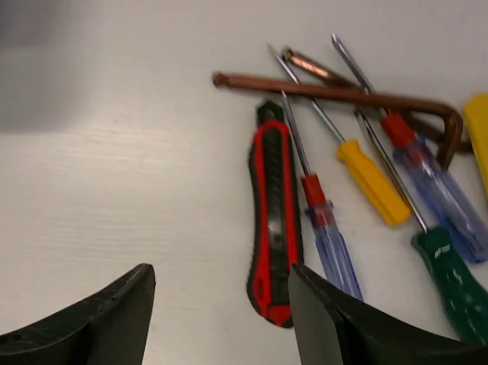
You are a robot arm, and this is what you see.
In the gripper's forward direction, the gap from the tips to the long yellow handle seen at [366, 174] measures 0.109 metres.
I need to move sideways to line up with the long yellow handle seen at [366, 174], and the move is 0.101 metres to the right.
